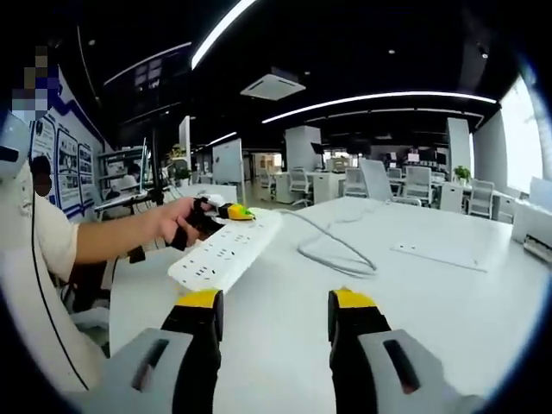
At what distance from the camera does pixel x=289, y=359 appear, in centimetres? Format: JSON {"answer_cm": 14.9}
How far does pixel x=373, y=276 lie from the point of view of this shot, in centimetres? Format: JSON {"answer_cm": 28.7}
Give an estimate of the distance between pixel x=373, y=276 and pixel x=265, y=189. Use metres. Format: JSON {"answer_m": 5.200}
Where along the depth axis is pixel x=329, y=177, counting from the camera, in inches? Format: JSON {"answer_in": 136.4}
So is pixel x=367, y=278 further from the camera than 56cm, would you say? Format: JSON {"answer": false}
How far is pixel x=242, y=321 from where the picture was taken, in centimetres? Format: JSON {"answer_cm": 21.3}
